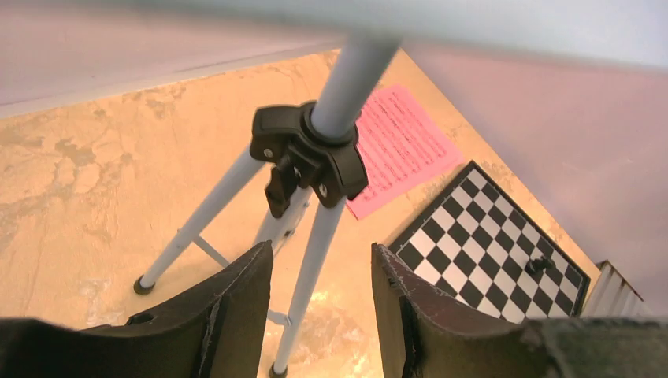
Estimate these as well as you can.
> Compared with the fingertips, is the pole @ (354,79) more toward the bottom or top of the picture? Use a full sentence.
The pole @ (354,79) is closer to the top edge than the fingertips.
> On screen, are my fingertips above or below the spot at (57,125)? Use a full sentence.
In the photo, the fingertips are below the spot at (57,125).
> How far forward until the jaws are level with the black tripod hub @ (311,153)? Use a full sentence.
Moving straight along its axis, the tool tip reaches the level of the black tripod hub @ (311,153) after 1.3 in.
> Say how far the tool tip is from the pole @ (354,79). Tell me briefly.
Distance from the fingertips to the pole @ (354,79): 2.8 in.
